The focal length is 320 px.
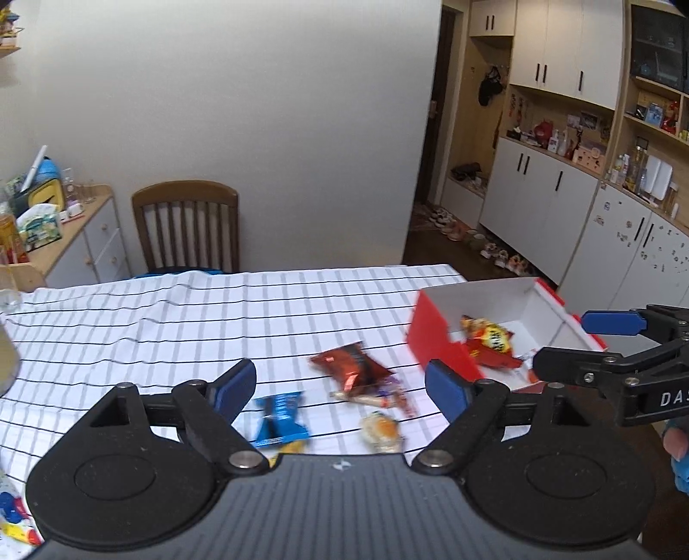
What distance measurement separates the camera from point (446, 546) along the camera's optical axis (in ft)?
0.117

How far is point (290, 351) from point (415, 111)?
3.714 ft

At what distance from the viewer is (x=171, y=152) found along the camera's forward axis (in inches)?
38.89

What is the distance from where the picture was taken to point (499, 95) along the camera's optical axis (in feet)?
7.665

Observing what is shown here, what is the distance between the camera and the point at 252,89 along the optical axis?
37.52 inches

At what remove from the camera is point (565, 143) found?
182.7cm

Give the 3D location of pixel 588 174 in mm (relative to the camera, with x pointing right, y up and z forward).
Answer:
(1536, 702, 1469)

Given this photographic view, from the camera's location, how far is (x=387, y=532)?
0.040 meters

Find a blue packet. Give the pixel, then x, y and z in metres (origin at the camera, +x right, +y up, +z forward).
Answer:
(280, 420), at (-0.070, -0.154, 0.346)

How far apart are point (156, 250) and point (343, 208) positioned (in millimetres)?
806

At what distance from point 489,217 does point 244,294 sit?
2416 millimetres

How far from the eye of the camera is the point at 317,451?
354mm

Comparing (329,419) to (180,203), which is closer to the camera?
(329,419)

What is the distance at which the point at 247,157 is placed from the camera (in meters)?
1.097

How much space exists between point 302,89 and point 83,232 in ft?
2.920

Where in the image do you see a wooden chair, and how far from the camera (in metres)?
[187, 226], 1.146 metres

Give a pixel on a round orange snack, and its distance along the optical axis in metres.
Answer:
(381, 431), 0.351 metres

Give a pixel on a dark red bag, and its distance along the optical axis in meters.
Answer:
[351, 366], 0.408 meters

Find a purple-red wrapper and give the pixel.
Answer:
(381, 390)

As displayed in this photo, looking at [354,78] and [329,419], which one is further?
[354,78]

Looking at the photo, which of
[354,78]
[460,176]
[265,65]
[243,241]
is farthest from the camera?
[460,176]

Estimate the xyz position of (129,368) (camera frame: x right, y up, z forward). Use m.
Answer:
(-0.327, -0.124, 0.408)

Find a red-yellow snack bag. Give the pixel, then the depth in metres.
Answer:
(489,338), 0.461 metres
